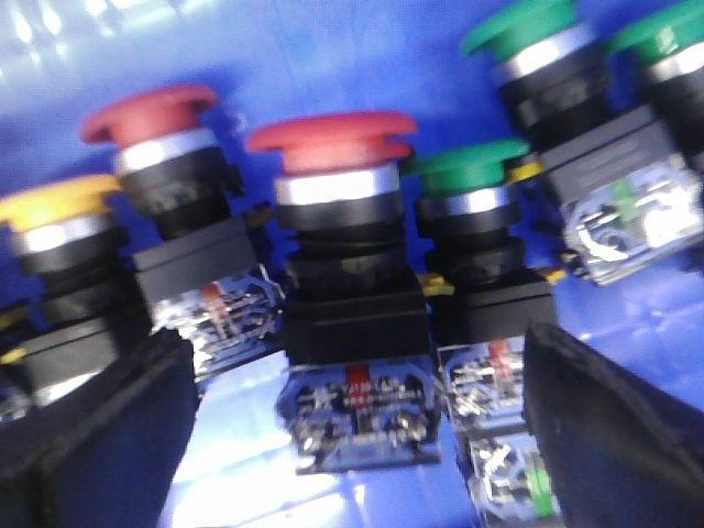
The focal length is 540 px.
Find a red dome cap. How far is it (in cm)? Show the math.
Position in the image: (165, 110)
Edges: (80, 135), (217, 97)
Size in pixels = sqrt((217 - 80)^2 + (135 - 97)^2) = 142 px
Actual size ≈ 3.7 cm
Distance = focal length * actual size / size in pixels = 540 * 3.7 / 142 = 14.1 cm
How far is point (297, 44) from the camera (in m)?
0.168
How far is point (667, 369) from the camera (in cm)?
17.6
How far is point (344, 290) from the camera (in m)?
0.116
